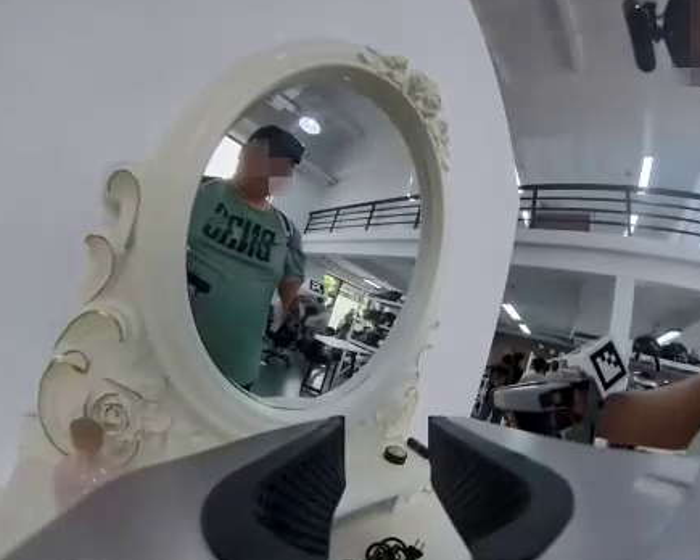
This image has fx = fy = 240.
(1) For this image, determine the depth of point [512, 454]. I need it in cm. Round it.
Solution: ~5 cm.
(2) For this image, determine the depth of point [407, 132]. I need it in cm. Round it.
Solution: ~45 cm.
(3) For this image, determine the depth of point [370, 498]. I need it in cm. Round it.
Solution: ~34 cm.
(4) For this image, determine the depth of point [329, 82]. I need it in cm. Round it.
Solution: ~32 cm.
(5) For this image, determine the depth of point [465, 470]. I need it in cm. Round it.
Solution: ~6 cm.
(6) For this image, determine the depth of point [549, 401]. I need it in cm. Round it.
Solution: ~22 cm.
